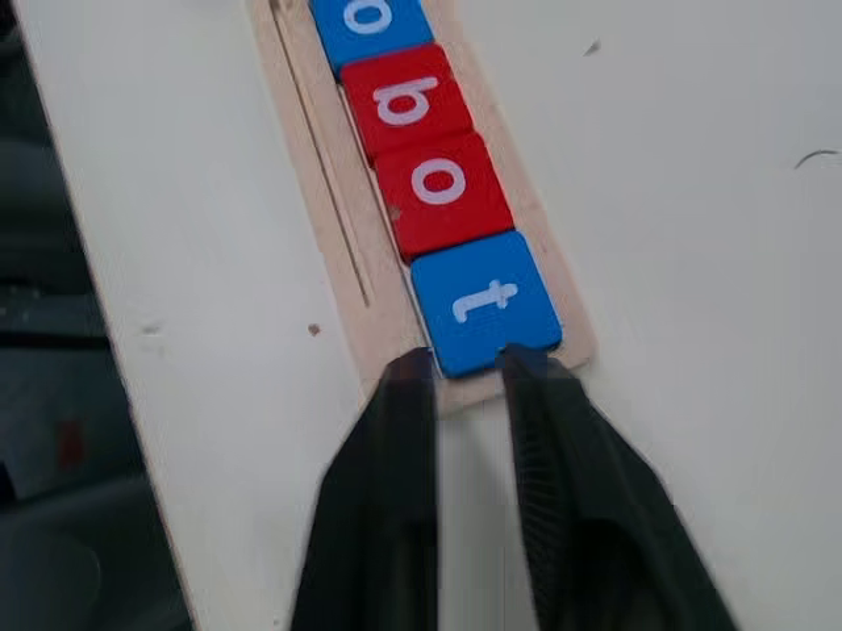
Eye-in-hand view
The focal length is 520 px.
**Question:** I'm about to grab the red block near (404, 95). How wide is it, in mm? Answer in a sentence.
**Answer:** In reality, the red block near (404, 95) is 31 millimetres wide.

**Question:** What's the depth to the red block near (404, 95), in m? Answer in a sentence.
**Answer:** In this image, the depth of the red block near (404, 95) is roughly 0.143 metres.

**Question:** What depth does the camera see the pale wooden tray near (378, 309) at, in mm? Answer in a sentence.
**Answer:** In camera coordinates, the pale wooden tray near (378, 309) has a depth of 135 millimetres.

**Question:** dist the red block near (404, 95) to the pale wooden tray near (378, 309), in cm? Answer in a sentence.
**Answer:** The pale wooden tray near (378, 309) lies at a distance from the red block near (404, 95) of about 6.1 centimetres.

